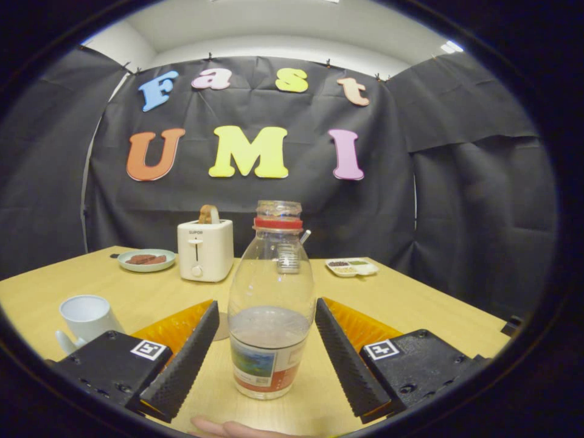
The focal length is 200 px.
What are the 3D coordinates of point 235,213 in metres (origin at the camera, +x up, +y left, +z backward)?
(0.028, 0.230, -0.795)

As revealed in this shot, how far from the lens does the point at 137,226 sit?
28.06 inches

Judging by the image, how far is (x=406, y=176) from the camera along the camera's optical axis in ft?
3.093

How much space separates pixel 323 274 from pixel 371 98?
3.988ft

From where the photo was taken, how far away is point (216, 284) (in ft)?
1.418

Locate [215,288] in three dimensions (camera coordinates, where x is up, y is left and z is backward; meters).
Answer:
(-0.185, 0.174, -0.414)

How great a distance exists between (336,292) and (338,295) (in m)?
0.014

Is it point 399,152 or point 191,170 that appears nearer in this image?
point 191,170

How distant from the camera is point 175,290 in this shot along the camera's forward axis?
0.363 metres

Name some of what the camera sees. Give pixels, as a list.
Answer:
- person (231,429)

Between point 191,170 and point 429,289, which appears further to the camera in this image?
point 191,170

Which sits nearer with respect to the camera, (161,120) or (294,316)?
(294,316)

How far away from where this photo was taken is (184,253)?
1.419 ft

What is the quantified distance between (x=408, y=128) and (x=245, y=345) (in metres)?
1.344

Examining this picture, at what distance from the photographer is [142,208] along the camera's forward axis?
2.366 ft

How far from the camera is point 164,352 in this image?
0.184 feet

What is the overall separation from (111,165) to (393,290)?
1331 mm

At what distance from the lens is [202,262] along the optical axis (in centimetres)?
43.6
